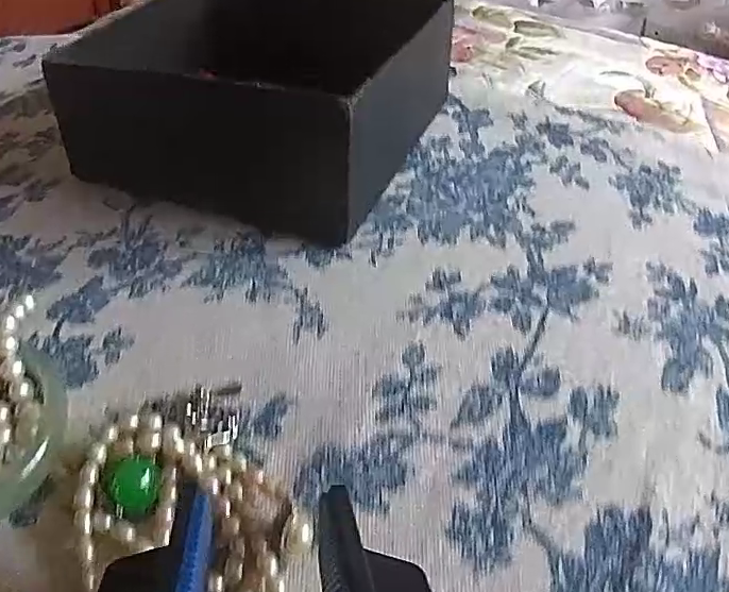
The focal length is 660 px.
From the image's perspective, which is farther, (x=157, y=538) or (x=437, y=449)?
(x=437, y=449)

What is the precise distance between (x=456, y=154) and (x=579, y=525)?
17.1 cm

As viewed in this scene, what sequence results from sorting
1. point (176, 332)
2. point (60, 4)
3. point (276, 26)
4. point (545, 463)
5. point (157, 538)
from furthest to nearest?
point (60, 4) → point (276, 26) → point (176, 332) → point (545, 463) → point (157, 538)

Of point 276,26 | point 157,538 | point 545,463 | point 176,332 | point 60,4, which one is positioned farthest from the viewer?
point 60,4

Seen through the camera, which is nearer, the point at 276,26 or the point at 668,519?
the point at 668,519

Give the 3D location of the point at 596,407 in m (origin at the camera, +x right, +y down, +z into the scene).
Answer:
(0.068, 0.031, 0.179)

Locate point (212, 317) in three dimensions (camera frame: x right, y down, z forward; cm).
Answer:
(-4.7, 0.6, 19.9)

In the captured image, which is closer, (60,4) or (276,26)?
(276,26)

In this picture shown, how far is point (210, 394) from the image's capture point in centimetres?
17.7

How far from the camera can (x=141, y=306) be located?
0.662 ft

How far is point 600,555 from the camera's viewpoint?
145mm

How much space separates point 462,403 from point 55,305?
0.439ft

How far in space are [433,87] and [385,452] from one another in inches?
6.74

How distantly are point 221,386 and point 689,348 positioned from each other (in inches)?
5.89

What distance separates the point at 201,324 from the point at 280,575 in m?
0.087

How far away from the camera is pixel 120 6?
52.22 inches

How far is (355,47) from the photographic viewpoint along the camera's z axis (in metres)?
0.296

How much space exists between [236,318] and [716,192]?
0.223 meters

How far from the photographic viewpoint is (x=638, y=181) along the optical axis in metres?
0.271

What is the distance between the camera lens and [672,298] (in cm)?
21.5

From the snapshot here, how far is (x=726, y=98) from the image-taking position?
3.488ft

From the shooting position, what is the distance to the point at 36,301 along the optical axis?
20.1 centimetres

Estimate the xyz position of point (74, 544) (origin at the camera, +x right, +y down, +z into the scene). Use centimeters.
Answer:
(-6.8, 5.9, 13.7)
